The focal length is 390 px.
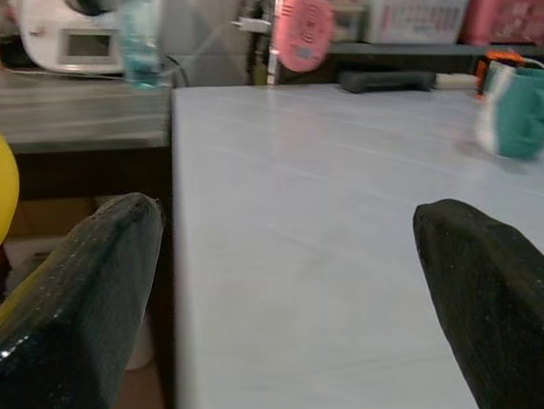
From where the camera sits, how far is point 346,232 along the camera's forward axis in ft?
0.960

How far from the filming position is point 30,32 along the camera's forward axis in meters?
0.794

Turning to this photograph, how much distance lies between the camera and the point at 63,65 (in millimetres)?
782

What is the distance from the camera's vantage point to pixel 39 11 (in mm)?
808

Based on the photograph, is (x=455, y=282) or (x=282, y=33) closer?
(x=455, y=282)

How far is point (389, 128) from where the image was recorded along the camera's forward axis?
0.542 meters

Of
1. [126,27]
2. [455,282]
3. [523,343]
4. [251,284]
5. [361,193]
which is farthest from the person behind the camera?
[126,27]

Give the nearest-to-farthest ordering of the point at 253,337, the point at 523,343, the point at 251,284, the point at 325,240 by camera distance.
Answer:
1. the point at 523,343
2. the point at 253,337
3. the point at 251,284
4. the point at 325,240

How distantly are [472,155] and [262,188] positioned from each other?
10.41 inches

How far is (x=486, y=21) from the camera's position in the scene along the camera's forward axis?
86.0 centimetres

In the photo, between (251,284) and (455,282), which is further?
(251,284)

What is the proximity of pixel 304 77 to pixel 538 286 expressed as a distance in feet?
2.810

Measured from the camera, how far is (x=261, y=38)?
2.988ft

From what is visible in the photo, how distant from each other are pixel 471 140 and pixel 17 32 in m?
1.045

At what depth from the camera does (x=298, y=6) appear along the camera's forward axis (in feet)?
2.350

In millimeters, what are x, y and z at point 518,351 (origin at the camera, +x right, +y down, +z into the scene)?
(40, 24, 63)

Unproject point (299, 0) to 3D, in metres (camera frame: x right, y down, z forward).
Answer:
(0.051, -0.381, 0.713)

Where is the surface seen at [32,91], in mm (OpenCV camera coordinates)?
(-451, -213, 715)

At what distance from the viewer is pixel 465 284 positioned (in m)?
0.078

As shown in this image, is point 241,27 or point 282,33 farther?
point 241,27

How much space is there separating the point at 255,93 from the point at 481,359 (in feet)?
2.369

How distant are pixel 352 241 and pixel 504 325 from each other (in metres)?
0.215

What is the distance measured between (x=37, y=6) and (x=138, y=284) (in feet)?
3.191
